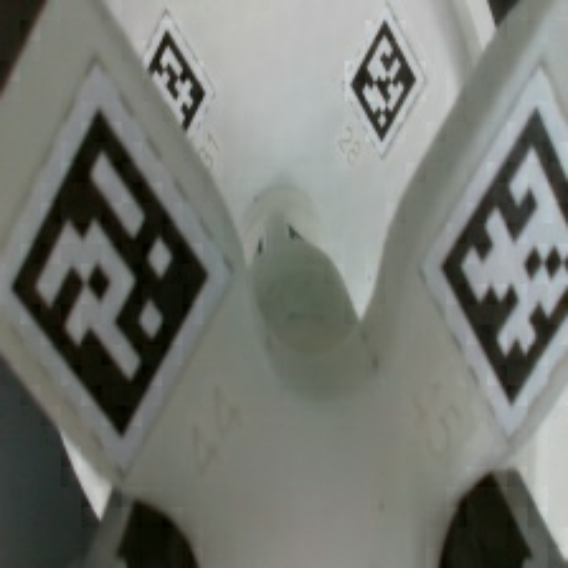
[request] Of pixel x=437, y=97 and pixel x=295, y=495, which is a longer way from the camera? Tell me briefly.
[reply] Pixel x=437, y=97 is farther.
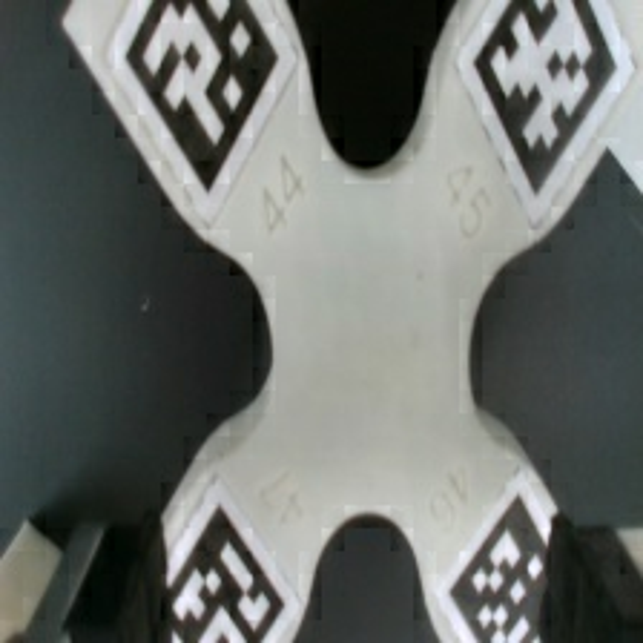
[request] Of pixel x=193, y=53 and pixel x=55, y=144, which is a longer way from the camera? Tell me briefly.
[reply] Pixel x=55, y=144 is farther.
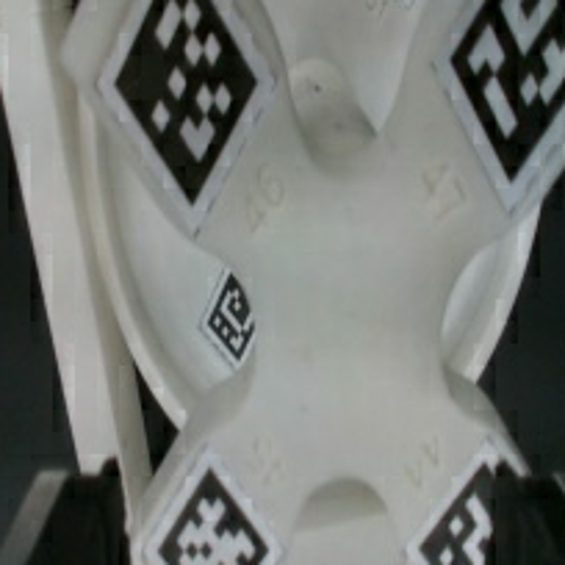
[request] Of pixel x=48, y=519 and pixel x=366, y=286, which is a longer way from the camera? Tell me briefly.
[reply] Pixel x=366, y=286 is farther.
